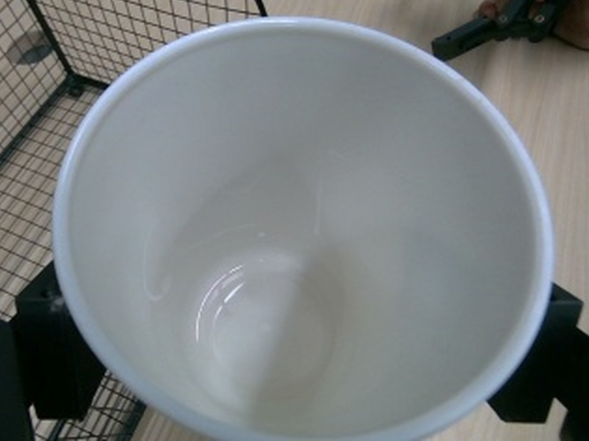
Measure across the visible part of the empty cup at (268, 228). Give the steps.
Real span ≈ 6.1 cm
Edges: (53, 228), (550, 228)
Span in the image = 550 - 53 = 497 px
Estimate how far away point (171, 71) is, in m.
0.063
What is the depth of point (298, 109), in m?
0.076
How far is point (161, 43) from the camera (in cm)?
40.1
